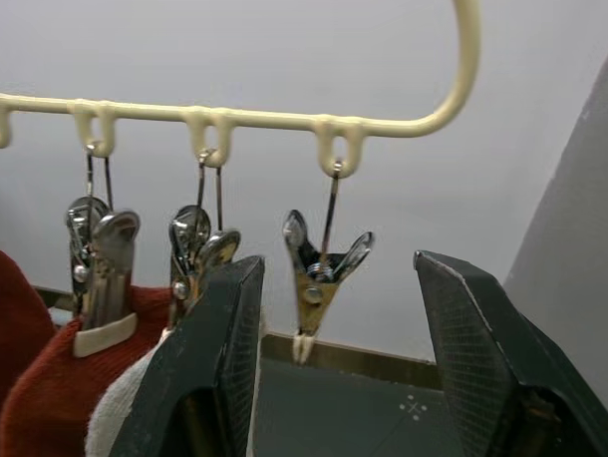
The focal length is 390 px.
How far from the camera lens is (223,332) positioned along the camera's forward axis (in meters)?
0.070

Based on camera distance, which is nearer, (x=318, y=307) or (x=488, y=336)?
(x=488, y=336)

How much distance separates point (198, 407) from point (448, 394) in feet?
0.178

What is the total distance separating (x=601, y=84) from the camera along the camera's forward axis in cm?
67.2

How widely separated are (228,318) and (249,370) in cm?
1.4

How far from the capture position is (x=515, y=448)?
6.4 centimetres

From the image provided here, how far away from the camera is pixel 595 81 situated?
69.0 cm

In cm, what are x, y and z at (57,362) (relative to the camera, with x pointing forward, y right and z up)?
(15.2, -9.7, -5.3)

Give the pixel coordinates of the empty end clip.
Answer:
(322, 269)

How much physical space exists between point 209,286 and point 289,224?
8.4 cm

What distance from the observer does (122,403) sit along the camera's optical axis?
0.410 ft

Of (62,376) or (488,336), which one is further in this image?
(62,376)

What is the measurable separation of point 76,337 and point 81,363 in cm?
1.1

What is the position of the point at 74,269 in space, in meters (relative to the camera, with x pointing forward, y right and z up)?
(0.149, -0.088, -0.016)

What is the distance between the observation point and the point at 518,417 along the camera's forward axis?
2.44 inches

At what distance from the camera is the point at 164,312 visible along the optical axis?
17.7 centimetres

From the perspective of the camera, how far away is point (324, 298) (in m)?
0.168

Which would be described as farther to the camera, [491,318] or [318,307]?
[318,307]
